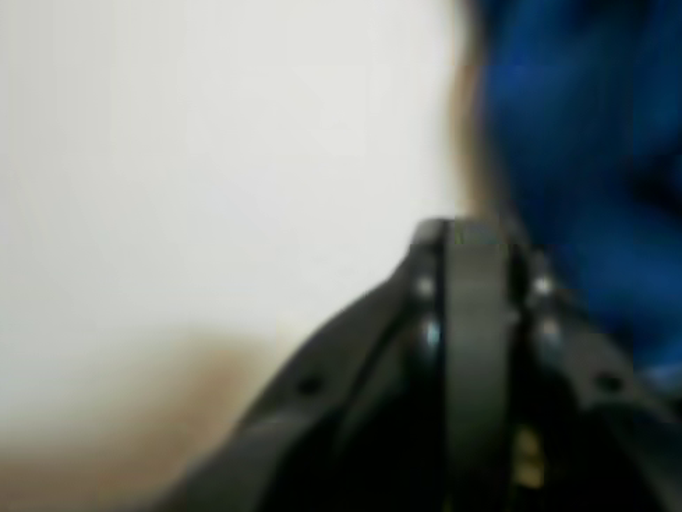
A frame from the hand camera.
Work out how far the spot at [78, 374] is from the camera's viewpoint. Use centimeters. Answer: I'd say 23.2 cm.
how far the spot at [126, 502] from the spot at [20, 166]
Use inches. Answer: Somewhere around 4.0 in.
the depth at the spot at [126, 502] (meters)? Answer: Estimated at 0.228 m.
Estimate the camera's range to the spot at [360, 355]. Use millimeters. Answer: It's about 91 mm away.
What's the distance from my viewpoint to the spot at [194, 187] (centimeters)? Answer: Roughly 22.0 cm from the viewpoint.
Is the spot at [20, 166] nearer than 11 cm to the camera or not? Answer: no
